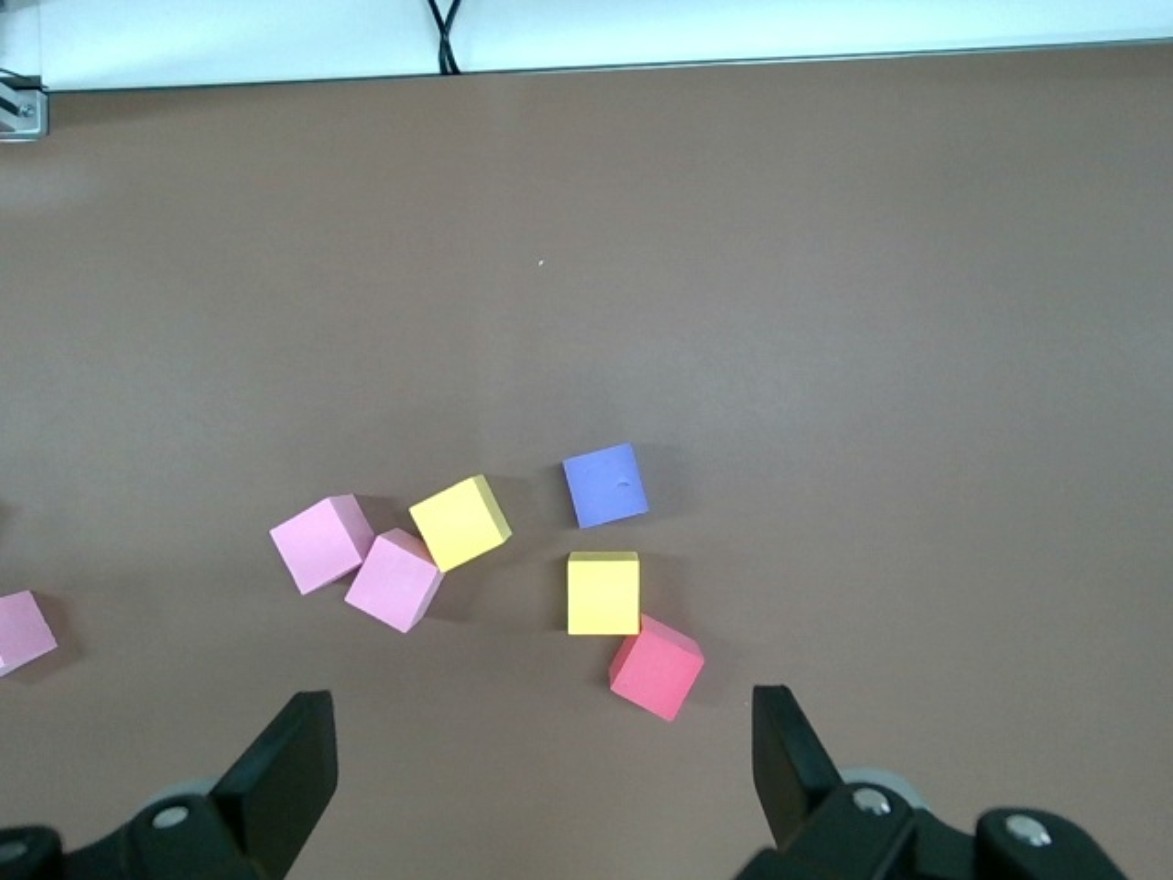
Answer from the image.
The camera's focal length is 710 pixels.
**Question:** Is the yellow foam cube @ (462, 523) less broad than 50 mm? (yes/no)
**Answer:** no

**Question:** Going from the pink foam cube @ (327, 539) to the block @ (396, 582), what are the camera-frame left/right, up/down and forward/back distances? Give it in millimeters.
**Answer:** right by 59 mm / down by 36 mm / forward by 1 mm

**Question:** Is the gripper opening of 100 mm too narrow to fit around the pink foam cube @ (327, 539)? (yes/no)
**Answer:** no

**Question:** how far and which way, in camera directions (left/right, up/down, forward/back), is the block @ (396, 582) from the yellow foam cube @ (462, 523)? Give it in millimeters.
**Answer:** left by 57 mm / down by 50 mm / forward by 2 mm

